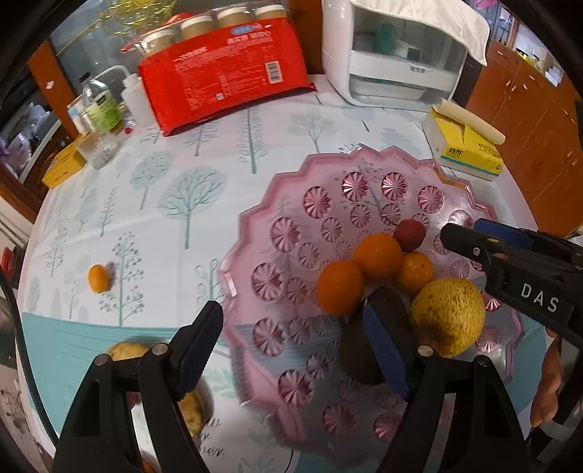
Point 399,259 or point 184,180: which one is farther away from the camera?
Point 184,180
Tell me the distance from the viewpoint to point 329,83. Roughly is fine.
382 millimetres
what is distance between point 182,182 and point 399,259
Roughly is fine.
282 millimetres
